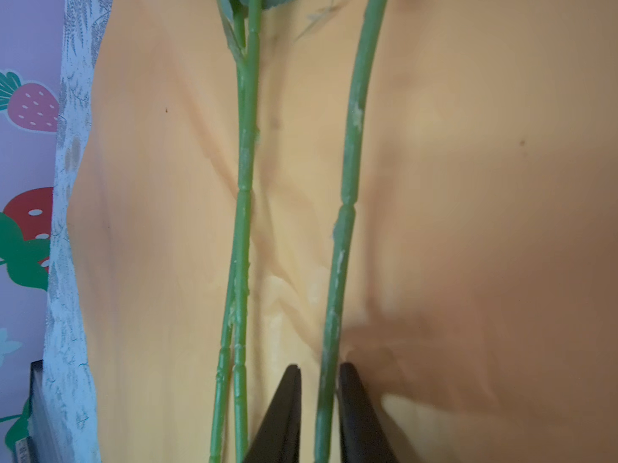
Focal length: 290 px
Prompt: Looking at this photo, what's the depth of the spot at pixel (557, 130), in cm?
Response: Depth: 6.0cm.

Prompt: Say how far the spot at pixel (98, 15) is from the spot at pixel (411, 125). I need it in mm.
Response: Around 366mm.

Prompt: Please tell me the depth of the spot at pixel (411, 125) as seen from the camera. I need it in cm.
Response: The spot at pixel (411, 125) sits about 8.1cm away.

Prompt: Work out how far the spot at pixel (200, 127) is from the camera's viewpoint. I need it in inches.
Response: Looks like 6.2in.

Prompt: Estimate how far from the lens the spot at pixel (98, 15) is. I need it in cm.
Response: About 28.9cm.

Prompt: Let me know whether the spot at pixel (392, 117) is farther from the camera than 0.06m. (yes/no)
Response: Yes

